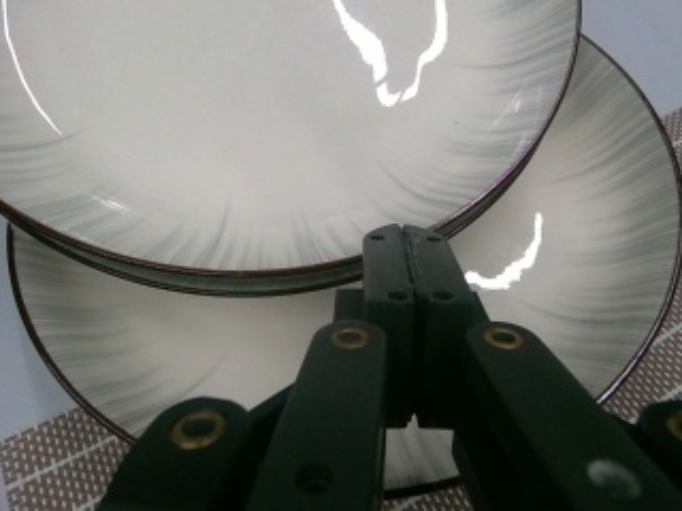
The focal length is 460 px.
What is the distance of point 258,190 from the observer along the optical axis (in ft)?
0.516

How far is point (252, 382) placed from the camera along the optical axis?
0.380 feet

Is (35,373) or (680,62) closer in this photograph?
(35,373)

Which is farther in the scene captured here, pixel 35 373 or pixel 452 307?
pixel 35 373

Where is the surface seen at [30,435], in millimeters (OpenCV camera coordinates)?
(-81, 47, 124)

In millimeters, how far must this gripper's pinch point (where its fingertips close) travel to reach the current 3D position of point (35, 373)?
105

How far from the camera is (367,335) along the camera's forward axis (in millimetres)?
72

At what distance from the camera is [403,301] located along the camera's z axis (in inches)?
3.05

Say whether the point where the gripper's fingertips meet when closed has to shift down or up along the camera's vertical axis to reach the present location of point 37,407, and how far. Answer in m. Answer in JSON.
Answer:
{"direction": "down", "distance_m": 0.035}

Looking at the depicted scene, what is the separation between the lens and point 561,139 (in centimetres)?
15.8

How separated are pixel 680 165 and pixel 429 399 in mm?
148

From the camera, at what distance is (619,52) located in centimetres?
19.3

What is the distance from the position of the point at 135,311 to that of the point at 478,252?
0.099 m

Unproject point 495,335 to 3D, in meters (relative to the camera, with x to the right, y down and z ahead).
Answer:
(0.024, 0.013, 0.072)

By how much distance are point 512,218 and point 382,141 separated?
5.3cm

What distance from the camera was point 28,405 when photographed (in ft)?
0.421

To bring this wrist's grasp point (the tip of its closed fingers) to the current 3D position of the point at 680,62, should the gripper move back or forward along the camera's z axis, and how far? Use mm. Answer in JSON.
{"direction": "forward", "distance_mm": 77}

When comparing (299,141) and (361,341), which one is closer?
(361,341)

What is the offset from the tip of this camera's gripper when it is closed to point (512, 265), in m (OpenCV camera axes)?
(0.037, -0.004, 0.025)

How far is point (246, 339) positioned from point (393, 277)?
0.055m

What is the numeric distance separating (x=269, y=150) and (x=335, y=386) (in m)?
0.119

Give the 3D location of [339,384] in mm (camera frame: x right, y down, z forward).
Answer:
(0, 17, 62)

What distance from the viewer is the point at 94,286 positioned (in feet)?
0.422

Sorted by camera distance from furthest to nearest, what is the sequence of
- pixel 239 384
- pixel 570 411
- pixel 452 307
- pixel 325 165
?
pixel 325 165 > pixel 239 384 > pixel 452 307 > pixel 570 411

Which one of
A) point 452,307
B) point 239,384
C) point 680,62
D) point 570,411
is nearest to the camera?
point 570,411

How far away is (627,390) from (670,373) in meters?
0.027

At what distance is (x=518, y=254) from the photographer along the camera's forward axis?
0.139 m
